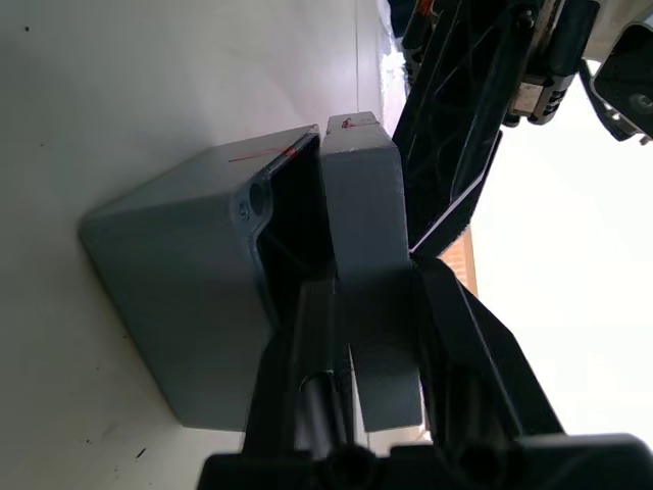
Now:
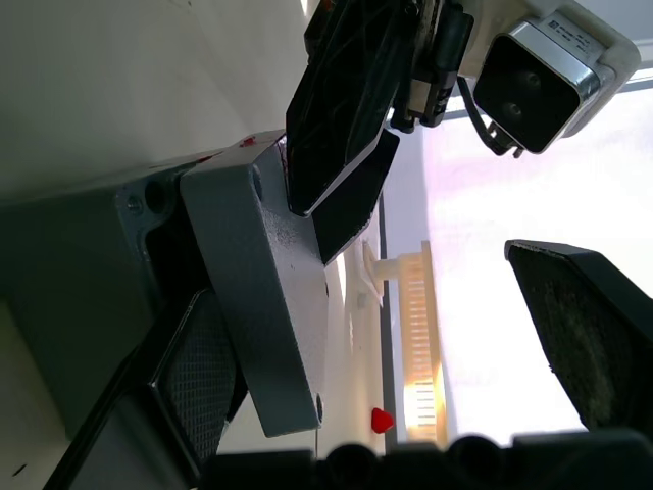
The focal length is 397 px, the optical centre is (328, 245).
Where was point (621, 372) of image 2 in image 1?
on the gripper
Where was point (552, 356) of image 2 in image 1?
on the gripper
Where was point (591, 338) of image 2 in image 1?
on the gripper
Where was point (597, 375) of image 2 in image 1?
on the gripper
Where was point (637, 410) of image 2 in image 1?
on the gripper
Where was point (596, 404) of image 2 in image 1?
on the gripper
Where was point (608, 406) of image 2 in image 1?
on the gripper
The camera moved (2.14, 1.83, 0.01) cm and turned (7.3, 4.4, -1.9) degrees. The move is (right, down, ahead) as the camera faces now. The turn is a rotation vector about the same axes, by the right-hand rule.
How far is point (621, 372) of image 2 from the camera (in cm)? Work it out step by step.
Match in image 1: it moves with the camera, so can't triangulate
Depth ~ 6.3 cm
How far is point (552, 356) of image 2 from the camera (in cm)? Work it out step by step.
Match in image 1: it moves with the camera, so can't triangulate
Depth ~ 8.3 cm
